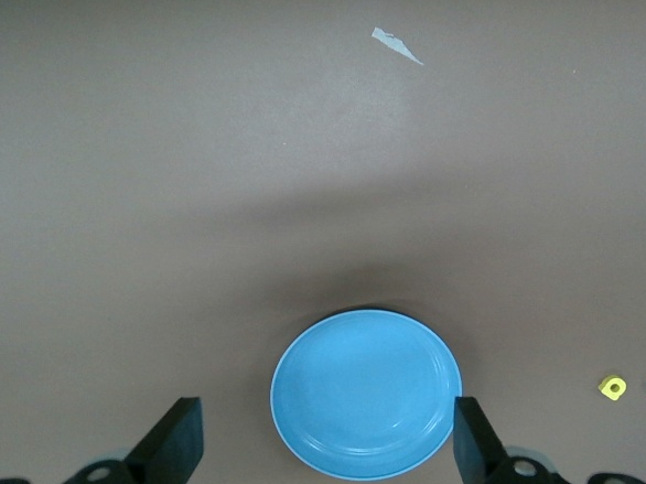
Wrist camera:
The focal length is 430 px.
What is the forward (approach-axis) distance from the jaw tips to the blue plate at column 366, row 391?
28 centimetres
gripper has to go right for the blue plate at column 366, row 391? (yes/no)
Yes
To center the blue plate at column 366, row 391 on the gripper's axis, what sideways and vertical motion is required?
2 centimetres to the right; 12 centimetres down
